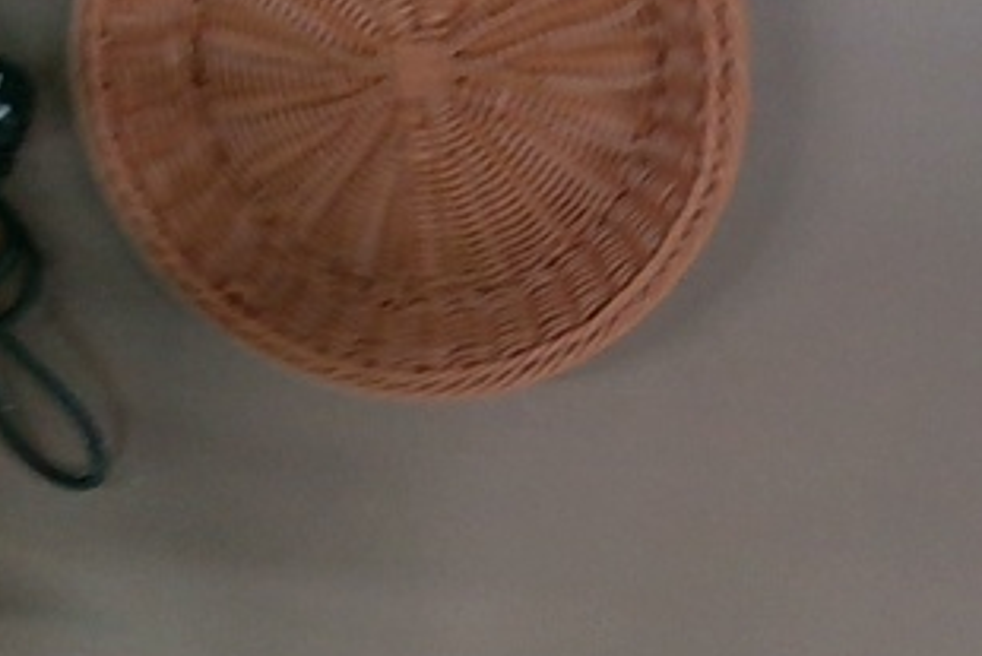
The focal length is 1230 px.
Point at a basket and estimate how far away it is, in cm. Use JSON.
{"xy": [413, 23], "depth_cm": 55.9}
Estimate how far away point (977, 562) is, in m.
0.626
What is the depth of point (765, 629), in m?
0.644
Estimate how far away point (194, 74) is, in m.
0.570
